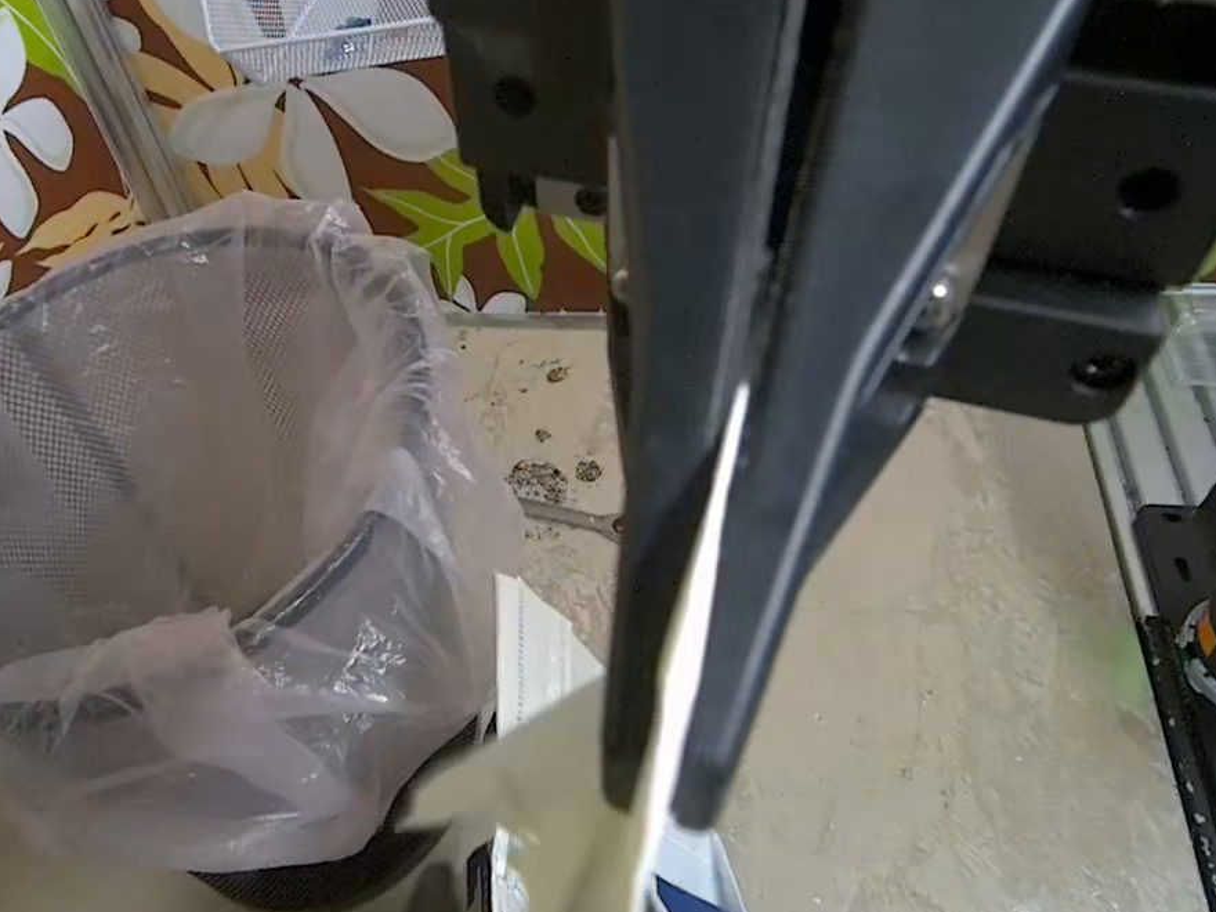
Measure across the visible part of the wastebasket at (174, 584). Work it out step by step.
Physical size ≈ 26.8 cm
Endpoints: (57, 271), (281, 868)
Size in pixels = √((281 − 57)² + (868 − 271)²) = 638 px
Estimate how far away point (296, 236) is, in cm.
42.5
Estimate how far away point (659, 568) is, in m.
0.075
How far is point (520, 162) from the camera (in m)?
0.137
